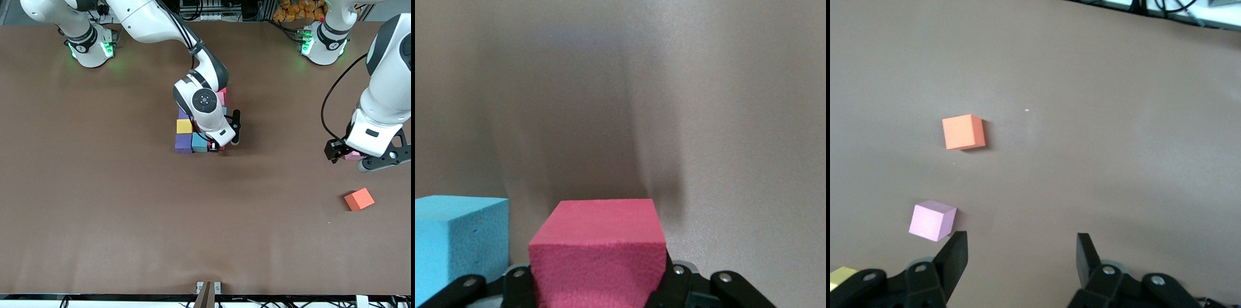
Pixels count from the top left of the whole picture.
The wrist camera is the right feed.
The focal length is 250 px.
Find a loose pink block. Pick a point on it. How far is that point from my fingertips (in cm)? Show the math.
Where the fingertips would meet: pixel (1021, 250), depth ≈ 16.4 cm
Loose pink block: pixel (931, 220), depth ≈ 49.5 cm
Ahead = object depth - fingertip depth = 49.5 - 16.4 = 33.1 cm
Right of the fingertips ≈ -20.1 cm
Down from the fingertips ≈ 6.5 cm
Total distance = √(ahead² + right² + down²) = √(33.1² + (-20.1)² + 6.5²) = 39.3 cm
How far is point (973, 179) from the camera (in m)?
0.545
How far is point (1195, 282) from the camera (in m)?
0.503
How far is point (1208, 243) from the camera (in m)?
0.498
